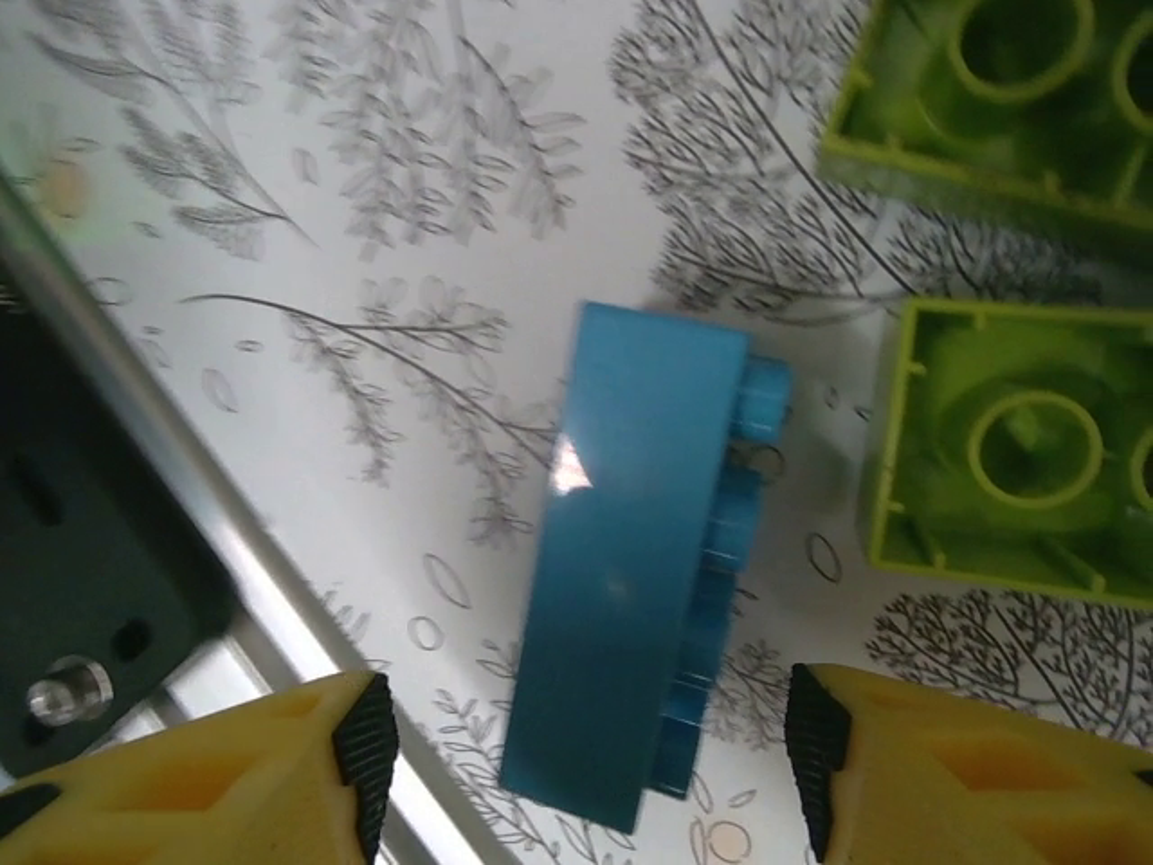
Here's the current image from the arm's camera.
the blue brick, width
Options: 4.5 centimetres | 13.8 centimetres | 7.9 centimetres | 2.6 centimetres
2.6 centimetres

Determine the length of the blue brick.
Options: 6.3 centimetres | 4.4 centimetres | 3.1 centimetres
6.3 centimetres

